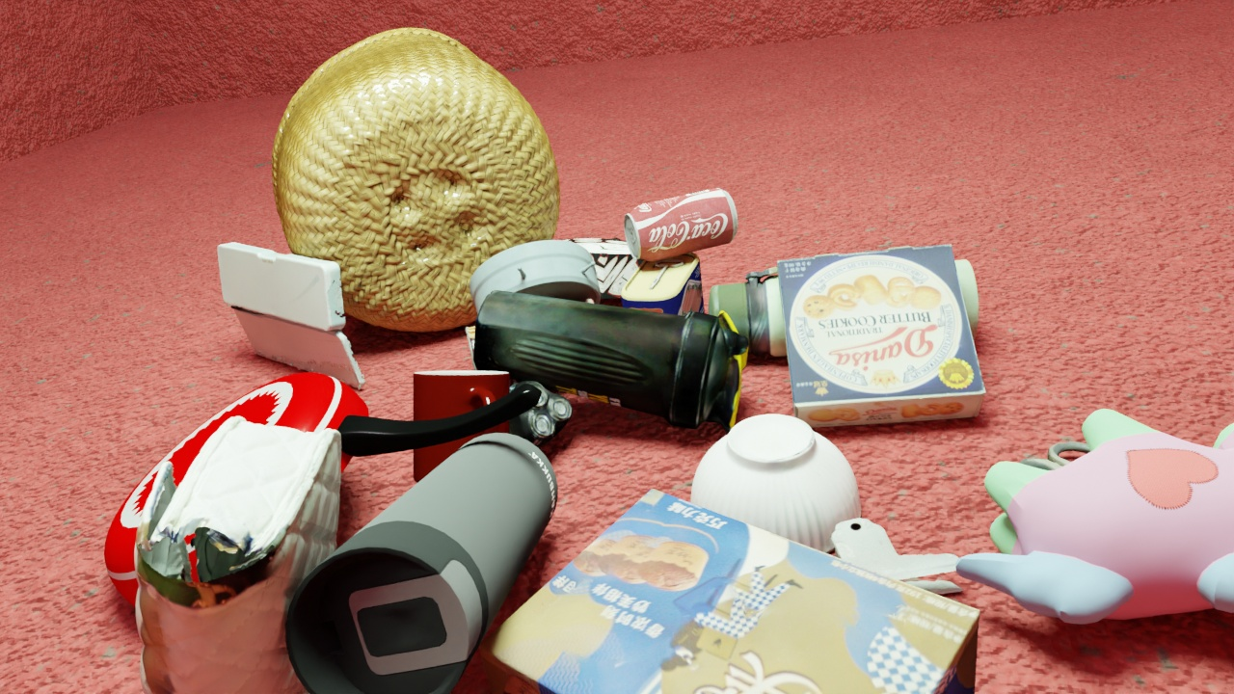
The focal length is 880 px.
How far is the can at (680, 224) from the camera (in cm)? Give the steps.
Edge pixels: (625, 237), (737, 212)
Actual size ≈ 10.6 cm
Size in the image = sqrt((737 - 625)^2 + (237 - 212)^2) = 115 px
Distance = focal length * actual size / size in the image = 880 * 10.6 / 115 = 81.1 cm
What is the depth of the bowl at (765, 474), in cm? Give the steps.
Edge pixels: (703, 455), (860, 514)
Actual size ≈ 11.5 cm
Size in the image = sqrt((860 - 703)^2 + (514 - 455)^2) = 168 px
Distance = focal length * actual size / size in the image = 880 * 11.5 / 168 = 60.2 cm
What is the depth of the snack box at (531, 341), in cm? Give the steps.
Edge pixels: (469, 331), (609, 350)
Actual size ≈ 13.2 cm
Size in the image = sqrt((609 - 469)^2 + (350 - 331)^2) = 141 px
Distance = focal length * actual size / size in the image = 880 * 13.2 / 141 = 82.4 cm
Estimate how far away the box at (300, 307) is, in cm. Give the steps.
Edge pixels: (218, 246), (363, 384)
Actual size ≈ 20.3 cm
Size in the image = sqrt((363 - 218)^2 + (384 - 246)^2) = 200 px
Distance = focal length * actual size / size in the image = 880 * 20.3 / 200 = 89.3 cm
